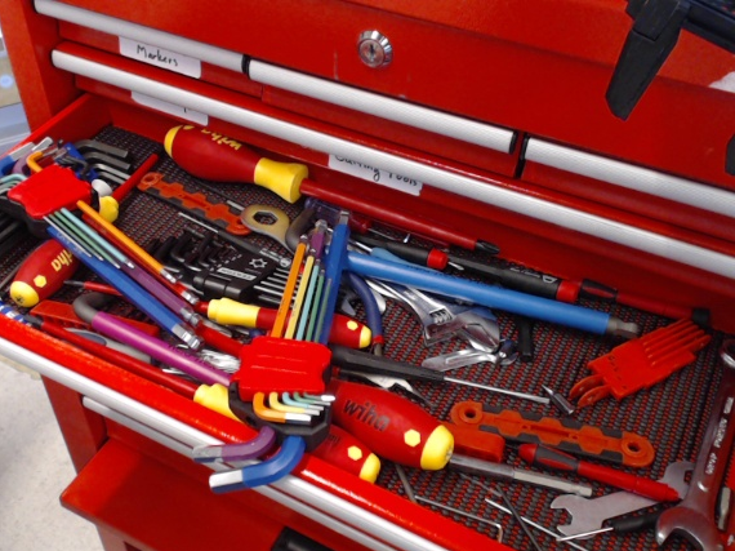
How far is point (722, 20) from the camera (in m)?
0.283
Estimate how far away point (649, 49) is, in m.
0.290
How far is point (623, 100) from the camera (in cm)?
30.7
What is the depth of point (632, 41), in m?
0.291
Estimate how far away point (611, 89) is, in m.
0.306
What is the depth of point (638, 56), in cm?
29.3
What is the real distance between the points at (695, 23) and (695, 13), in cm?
0.4
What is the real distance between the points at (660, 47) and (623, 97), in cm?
2.4
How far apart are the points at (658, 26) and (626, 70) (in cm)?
1.9
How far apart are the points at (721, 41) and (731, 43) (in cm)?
0.3
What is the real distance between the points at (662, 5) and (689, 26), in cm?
1.7
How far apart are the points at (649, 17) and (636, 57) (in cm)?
1.5
